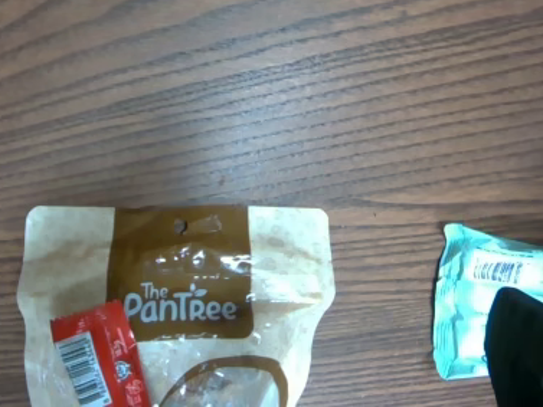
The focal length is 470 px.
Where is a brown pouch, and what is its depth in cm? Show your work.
Position in the image: (177, 278)
Edge pixels: (20, 306), (327, 306)
Apparent span = 327 - 20 = 307 px
True span ~ 14.9 cm
Depth = focal length * true span / apparent span = 470 * 14.9 / 307 = 22.8 cm
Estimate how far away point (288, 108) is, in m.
0.254
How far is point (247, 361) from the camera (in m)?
0.213
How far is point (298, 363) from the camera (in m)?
0.235
